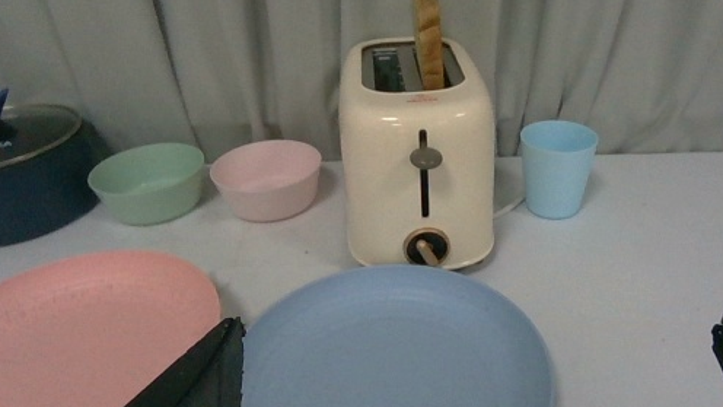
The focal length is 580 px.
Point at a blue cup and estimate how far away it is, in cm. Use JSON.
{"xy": [560, 169], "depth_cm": 57.1}
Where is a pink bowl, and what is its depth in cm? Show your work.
Pixel: (249, 169)
Edge pixels: (213, 180), (317, 180)
Span in the image = 317 - 213 = 104 px
Real span ~ 11.3 cm
Depth = focal length * real span / span in the image = 580 * 11.3 / 104 = 63.0 cm
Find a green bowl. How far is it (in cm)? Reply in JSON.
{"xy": [145, 194], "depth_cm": 58.3}
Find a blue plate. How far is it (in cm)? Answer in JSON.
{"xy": [398, 391], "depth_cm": 40.8}
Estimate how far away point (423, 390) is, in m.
0.408
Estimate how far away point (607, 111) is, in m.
0.682
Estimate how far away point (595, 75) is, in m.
0.648
